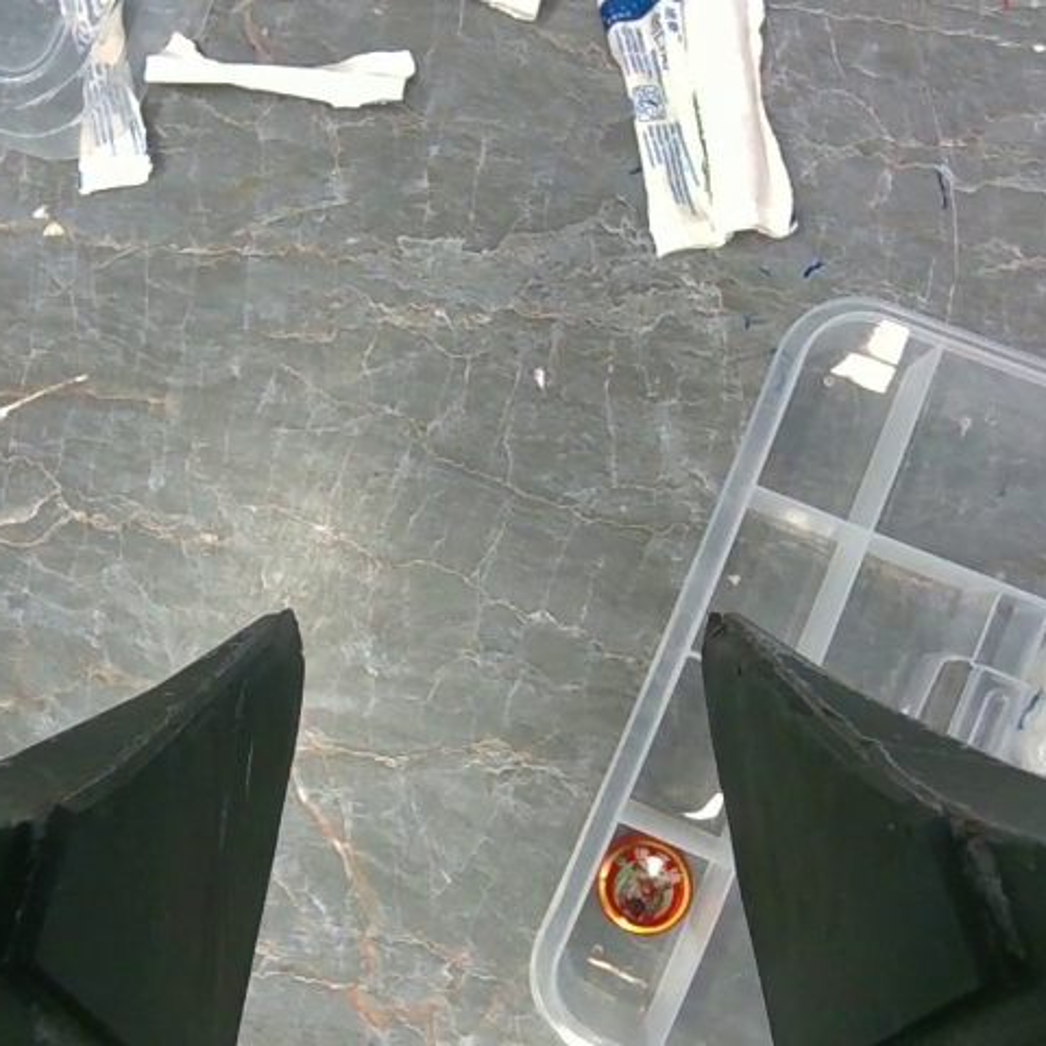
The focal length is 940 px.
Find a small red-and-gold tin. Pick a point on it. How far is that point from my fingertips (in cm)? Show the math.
Where the fingertips would meet: at (499, 632), depth ≈ 15.0 cm
Small red-and-gold tin: at (646, 877), depth ≈ 25.0 cm
Forward = object depth - fingertip depth = 25.0 - 15.0 = 10.0 cm
Right of the fingertips ≈ 3.8 cm
Down from the fingertips ≈ 7.7 cm
Total distance = √(forward² + right² + down²) = √(10.0² + 3.8² + 7.7²) = 13.2 cm
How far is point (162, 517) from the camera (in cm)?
28.3
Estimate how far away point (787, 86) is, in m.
0.27
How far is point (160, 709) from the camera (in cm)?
10.1
